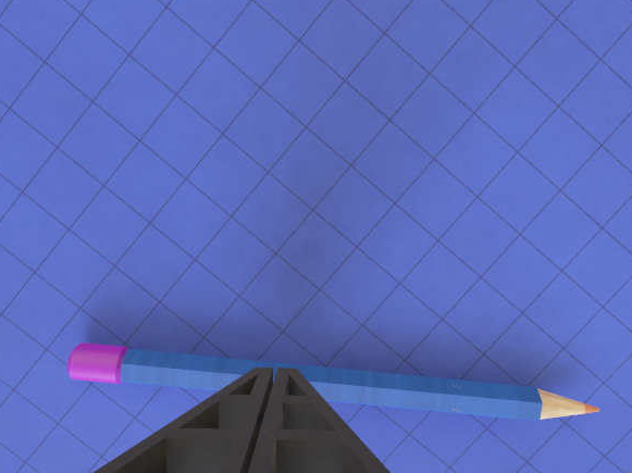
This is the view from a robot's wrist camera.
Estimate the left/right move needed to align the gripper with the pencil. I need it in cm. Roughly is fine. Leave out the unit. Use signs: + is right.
1
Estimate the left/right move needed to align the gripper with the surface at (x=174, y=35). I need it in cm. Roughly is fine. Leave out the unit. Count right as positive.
-2
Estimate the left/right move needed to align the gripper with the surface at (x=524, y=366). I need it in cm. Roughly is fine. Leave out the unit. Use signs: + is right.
6
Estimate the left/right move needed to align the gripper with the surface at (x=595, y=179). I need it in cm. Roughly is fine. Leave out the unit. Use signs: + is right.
7
